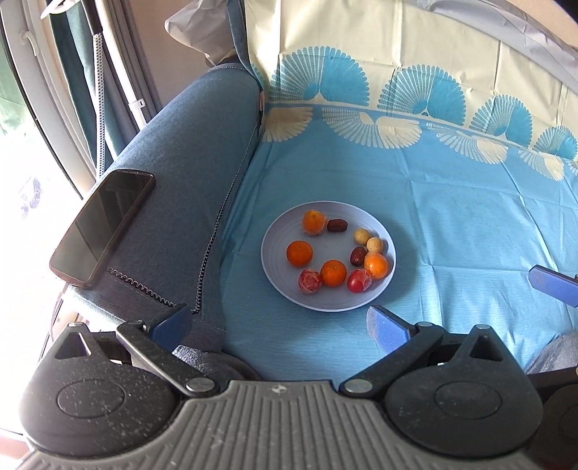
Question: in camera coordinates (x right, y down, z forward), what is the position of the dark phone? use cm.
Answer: (-20.7, 0.4, 23.2)

